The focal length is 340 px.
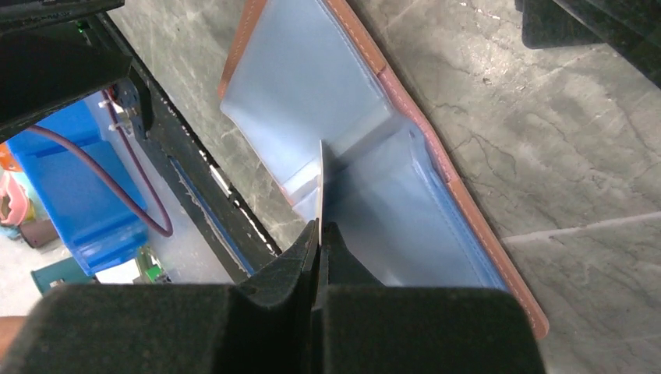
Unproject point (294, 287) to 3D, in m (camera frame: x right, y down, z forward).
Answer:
(-0.009, 0.023, 0.076)

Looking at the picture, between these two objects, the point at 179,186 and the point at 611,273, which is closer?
the point at 611,273

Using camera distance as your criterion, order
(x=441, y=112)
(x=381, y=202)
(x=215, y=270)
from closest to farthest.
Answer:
(x=441, y=112)
(x=381, y=202)
(x=215, y=270)

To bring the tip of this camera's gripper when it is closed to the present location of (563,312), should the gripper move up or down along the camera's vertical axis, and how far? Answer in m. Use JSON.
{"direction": "down", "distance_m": 0.021}

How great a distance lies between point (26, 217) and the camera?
93.12 inches

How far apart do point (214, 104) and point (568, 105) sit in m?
0.199

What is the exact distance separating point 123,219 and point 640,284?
0.593m

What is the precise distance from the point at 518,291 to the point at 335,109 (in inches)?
3.63

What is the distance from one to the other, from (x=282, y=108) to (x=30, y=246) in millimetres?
3217

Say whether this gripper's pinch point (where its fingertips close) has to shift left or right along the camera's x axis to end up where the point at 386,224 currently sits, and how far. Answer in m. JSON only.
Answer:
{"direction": "right", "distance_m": 0.026}

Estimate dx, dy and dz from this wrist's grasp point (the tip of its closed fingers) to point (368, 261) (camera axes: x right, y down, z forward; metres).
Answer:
(0.020, 0.017, 0.008)

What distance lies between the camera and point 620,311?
0.092 meters

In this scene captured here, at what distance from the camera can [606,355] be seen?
0.328ft

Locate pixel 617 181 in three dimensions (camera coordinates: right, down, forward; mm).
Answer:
(68, -1, 81)

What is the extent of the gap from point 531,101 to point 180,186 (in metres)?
0.329

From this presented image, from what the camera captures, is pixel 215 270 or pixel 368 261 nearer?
pixel 368 261

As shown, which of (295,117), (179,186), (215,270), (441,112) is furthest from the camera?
(215,270)

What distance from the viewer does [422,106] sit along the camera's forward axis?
0.111 meters

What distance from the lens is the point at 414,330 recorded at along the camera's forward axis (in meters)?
0.030

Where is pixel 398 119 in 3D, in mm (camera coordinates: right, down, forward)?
(21, -23, 117)

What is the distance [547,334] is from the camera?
0.112 meters

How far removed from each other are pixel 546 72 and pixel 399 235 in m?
0.077

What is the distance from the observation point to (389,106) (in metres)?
0.116

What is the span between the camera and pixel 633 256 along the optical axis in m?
0.085

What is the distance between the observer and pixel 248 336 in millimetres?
39

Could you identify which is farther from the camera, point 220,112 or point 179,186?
point 179,186

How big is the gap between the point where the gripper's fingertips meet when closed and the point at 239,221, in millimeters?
141
